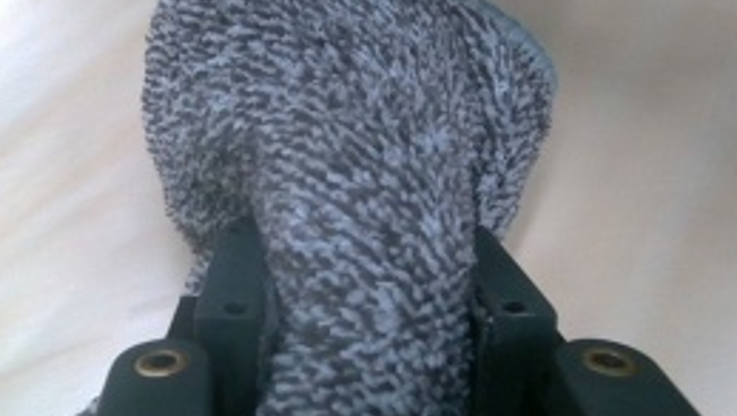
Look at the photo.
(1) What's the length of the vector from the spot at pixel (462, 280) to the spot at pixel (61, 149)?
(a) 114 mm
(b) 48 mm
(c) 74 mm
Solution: (a) 114 mm
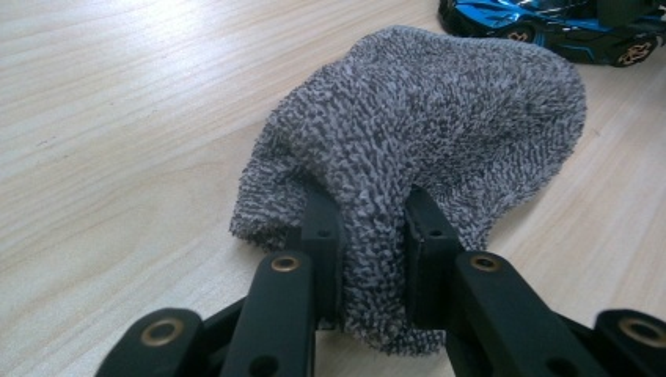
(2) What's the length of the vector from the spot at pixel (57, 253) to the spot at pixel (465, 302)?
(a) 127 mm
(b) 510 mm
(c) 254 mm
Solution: (a) 127 mm
